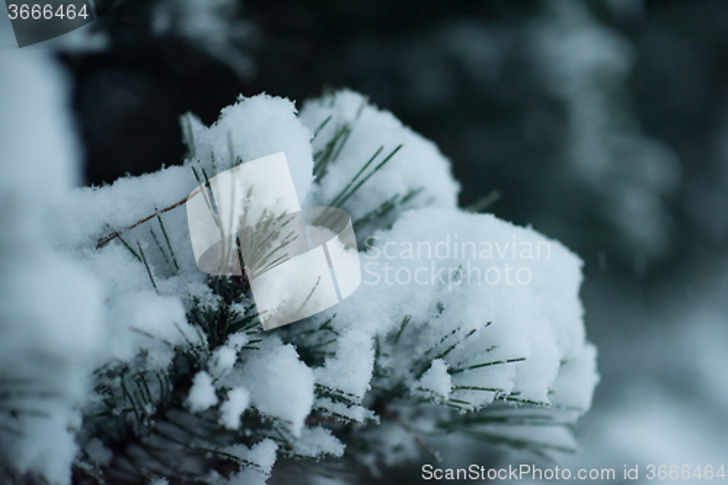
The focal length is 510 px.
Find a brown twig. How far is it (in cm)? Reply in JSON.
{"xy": [139, 223], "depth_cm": 19.3}
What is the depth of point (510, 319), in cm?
21.4
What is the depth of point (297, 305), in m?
0.207
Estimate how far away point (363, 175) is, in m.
0.249
